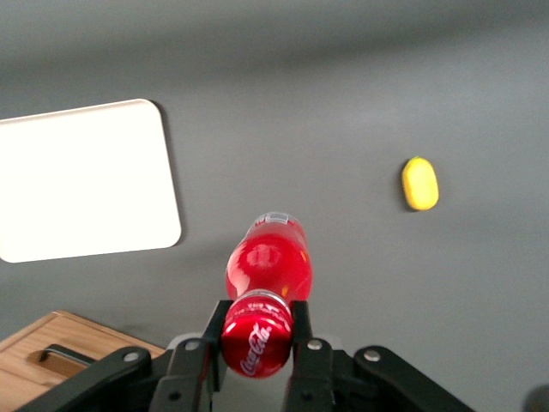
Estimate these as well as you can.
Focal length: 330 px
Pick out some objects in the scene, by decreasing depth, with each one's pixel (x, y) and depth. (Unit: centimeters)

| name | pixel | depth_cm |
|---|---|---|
| white tray | [93, 180] | 59.9 |
| yellow oval object | [420, 188] | 52.8 |
| wooden drawer box | [23, 377] | 48.2 |

